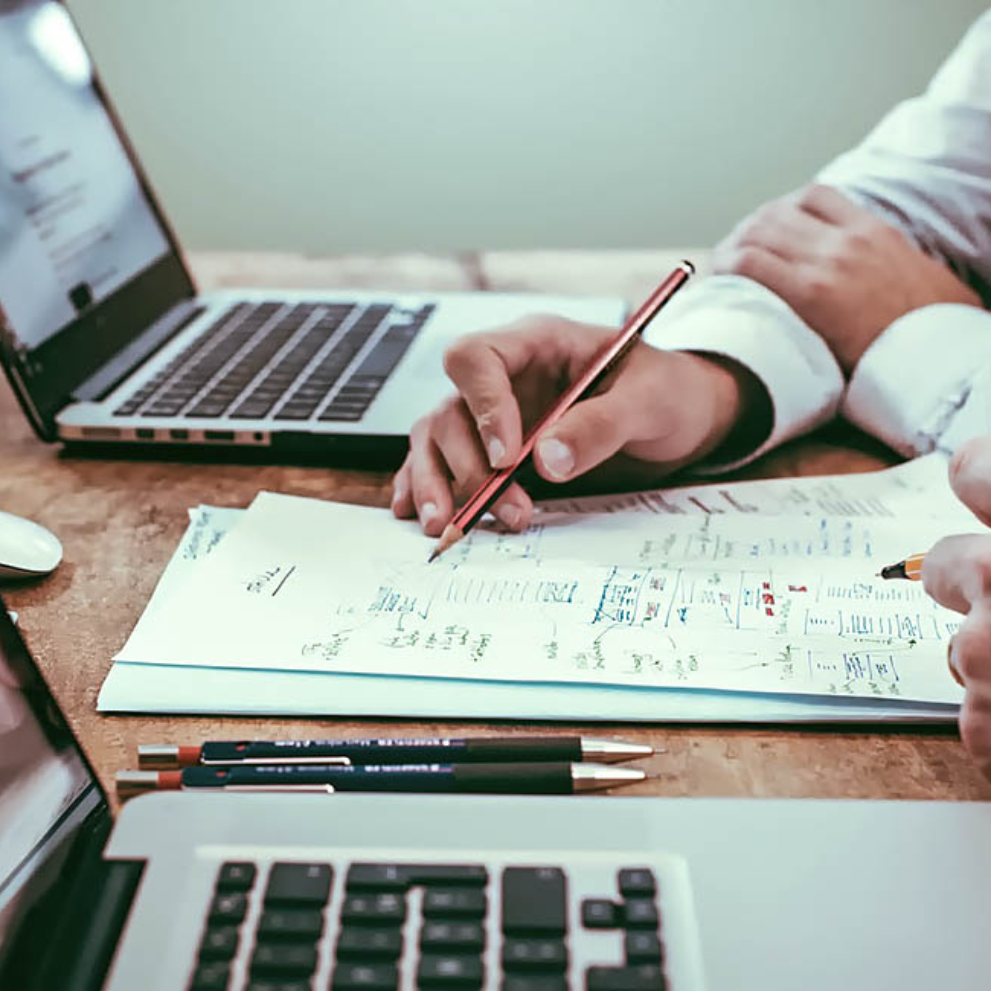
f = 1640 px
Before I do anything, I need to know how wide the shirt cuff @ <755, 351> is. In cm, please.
approx. 7.6 cm
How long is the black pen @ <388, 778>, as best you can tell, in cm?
approx. 13.9 cm
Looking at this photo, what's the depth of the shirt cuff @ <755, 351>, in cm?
approx. 64.4 cm
